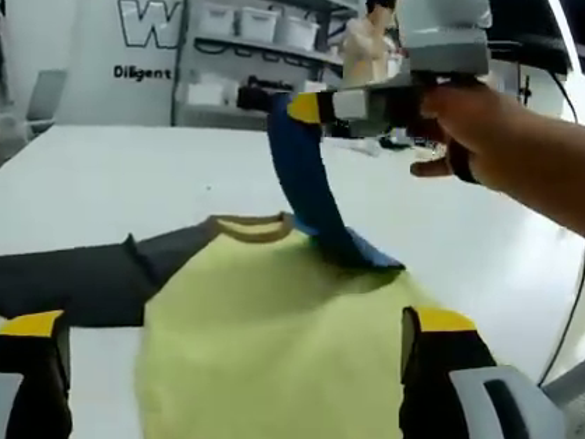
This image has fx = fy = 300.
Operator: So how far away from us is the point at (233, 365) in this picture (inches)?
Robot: roughly 8.9in
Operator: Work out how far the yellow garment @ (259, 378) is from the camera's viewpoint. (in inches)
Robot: roughly 8.7in
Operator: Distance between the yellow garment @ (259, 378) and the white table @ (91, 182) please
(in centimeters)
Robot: roughly 47.0cm
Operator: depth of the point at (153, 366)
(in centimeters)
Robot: roughly 19.8cm
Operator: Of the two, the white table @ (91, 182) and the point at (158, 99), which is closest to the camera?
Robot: the white table @ (91, 182)
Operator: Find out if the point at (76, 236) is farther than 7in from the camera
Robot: yep
